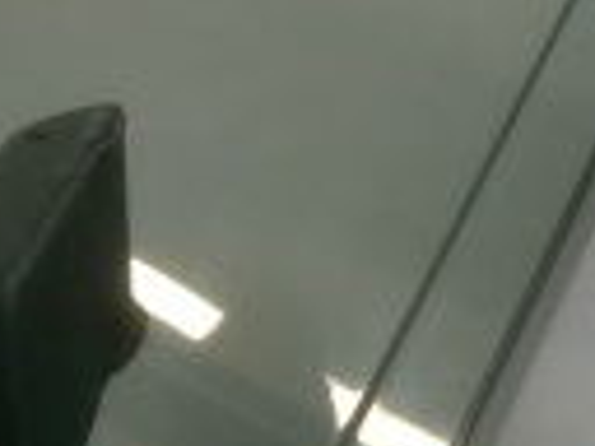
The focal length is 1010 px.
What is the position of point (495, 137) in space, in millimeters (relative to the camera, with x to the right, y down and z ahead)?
(25, -11, 129)

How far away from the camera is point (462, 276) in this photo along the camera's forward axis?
126mm

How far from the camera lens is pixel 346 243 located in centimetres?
13.3

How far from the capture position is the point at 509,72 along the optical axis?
131 mm

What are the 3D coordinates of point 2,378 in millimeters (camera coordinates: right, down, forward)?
(-20, 10, 71)

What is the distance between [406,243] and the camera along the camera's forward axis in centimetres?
13.0

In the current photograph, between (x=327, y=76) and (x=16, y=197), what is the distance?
66 millimetres

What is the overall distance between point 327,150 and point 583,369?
0.043m

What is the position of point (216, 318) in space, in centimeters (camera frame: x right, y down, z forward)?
(-1.1, 1.2, 13.7)

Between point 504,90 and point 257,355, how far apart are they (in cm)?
4.7

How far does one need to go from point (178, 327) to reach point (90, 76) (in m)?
0.042

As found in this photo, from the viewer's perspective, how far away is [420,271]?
129mm

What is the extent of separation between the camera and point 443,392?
124 mm

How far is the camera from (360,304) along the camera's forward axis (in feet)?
0.428

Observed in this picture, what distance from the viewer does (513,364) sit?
0.121 m

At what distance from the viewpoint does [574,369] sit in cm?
12.0

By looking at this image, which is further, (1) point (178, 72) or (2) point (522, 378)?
(1) point (178, 72)

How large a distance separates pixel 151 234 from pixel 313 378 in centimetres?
3.1
